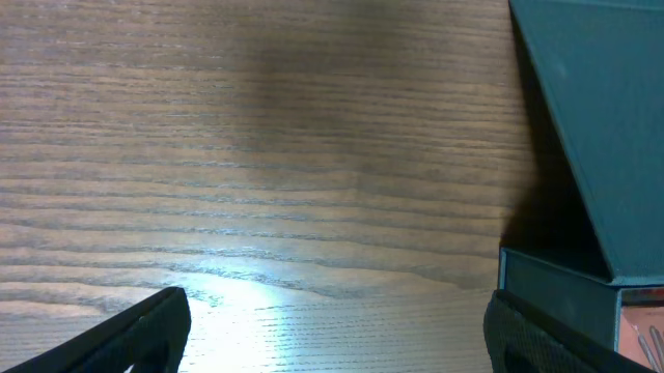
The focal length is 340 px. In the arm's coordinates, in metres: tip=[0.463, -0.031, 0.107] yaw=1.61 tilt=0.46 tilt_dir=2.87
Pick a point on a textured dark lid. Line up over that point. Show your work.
Textured dark lid: at (593, 39)
Going straight down, the gripper lands at: (305, 238)
Error right in the picture ≈ 0.181 m
Error up in the picture ≈ 0.126 m
Picture right, in the arm's axes = (cos(yaw), sin(yaw)) = (cos(1.61), sin(1.61)) = (-0.039, 0.999)
Picture up, in the arm's axes = (-sin(yaw), cos(yaw)) = (-0.999, -0.039)
Move = error right × picture right + error up × picture up = 0.181 × (-0.039, 0.999) + 0.126 × (-0.999, -0.039) = (-0.133, 0.176) m
Target = tip + move = (0.463, -0.031) + (-0.133, 0.176) = (0.330, 0.145) m
Distance to move = √((-0.133)² + 0.176²) = 0.221 m
Lined up before moving (within 0.02 m)? 0.221 ≥ 0.02, so no
